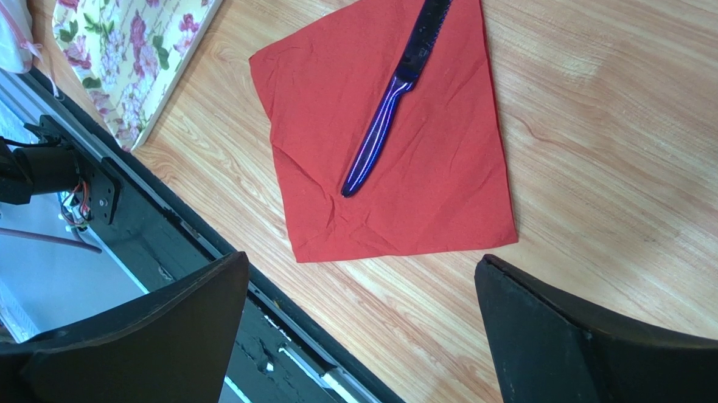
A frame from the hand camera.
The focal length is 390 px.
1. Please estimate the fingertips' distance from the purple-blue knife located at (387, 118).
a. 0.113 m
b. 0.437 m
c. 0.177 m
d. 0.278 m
c. 0.177 m
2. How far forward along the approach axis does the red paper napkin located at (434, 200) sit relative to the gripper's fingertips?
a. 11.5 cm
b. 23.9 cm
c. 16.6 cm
a. 11.5 cm
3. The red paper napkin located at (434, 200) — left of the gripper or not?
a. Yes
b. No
b. No
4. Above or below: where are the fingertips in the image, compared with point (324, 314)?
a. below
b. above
b. above
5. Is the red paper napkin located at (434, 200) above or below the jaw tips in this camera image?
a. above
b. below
a. above
